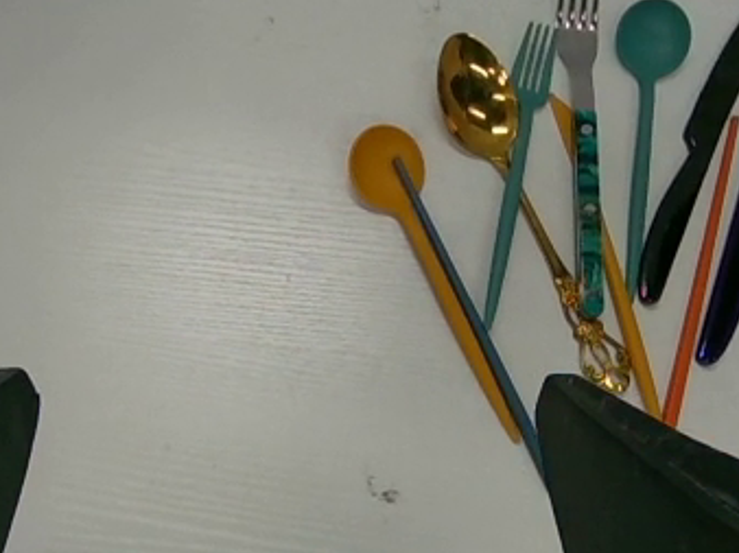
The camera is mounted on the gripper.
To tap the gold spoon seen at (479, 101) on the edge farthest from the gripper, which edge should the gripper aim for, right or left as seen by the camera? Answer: right
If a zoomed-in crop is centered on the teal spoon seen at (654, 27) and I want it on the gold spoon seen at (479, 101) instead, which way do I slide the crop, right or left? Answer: left
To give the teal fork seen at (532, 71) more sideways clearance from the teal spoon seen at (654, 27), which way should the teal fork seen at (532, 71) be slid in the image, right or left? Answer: left
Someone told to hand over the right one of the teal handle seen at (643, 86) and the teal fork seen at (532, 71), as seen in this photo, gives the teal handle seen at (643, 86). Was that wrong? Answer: no
